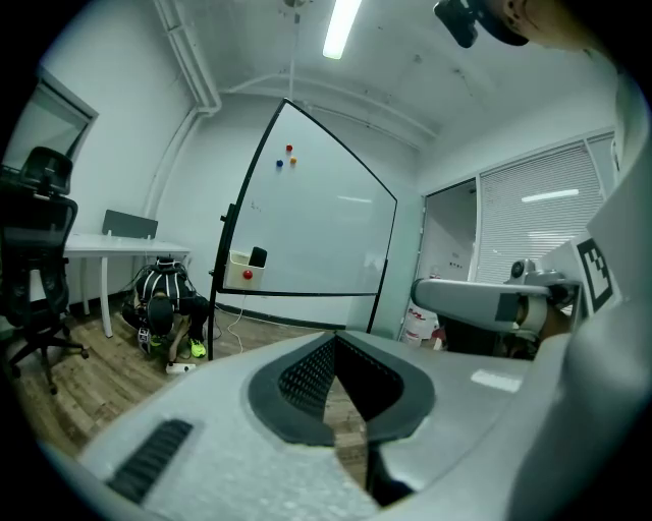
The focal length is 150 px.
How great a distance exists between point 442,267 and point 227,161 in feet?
12.339

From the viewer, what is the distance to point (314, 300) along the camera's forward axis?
7.053ft

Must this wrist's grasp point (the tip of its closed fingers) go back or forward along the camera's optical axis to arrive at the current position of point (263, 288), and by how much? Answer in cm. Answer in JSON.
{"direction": "forward", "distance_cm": 51.3}

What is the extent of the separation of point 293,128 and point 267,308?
204.3 centimetres

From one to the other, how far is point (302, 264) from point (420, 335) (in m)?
2.220

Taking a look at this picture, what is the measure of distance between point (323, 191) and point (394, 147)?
2.441m

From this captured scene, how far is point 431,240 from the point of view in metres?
2.208

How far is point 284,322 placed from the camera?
6.753 feet

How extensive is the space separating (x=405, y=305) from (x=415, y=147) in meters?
2.754

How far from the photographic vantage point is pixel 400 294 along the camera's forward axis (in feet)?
6.779

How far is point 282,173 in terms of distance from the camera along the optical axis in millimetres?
599

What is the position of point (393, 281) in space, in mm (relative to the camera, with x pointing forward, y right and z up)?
(2024, 899, -317)

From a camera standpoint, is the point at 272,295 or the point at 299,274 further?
the point at 299,274

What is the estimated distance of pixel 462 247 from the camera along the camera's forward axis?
239.7cm

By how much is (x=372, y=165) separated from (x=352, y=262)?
1.878 meters

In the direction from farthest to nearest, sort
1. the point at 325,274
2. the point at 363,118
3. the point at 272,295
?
the point at 363,118
the point at 325,274
the point at 272,295

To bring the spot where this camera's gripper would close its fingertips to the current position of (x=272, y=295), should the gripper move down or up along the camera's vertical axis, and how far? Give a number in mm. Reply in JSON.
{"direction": "down", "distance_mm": 114}

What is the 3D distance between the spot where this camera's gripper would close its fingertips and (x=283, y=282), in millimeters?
618

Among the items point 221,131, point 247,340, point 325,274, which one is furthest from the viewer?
point 221,131

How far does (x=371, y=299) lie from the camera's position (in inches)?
75.83

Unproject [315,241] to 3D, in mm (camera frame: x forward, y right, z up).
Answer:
(774, -68, 86)

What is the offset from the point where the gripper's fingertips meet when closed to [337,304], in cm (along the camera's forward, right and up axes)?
(213.2, 12.6, -64.0)

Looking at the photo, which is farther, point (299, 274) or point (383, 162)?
point (383, 162)

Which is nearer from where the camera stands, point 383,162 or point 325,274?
point 325,274

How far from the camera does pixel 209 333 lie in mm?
489

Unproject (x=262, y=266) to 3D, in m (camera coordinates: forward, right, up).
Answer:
(0.518, -0.235, -0.027)

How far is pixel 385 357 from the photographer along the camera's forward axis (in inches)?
2.73
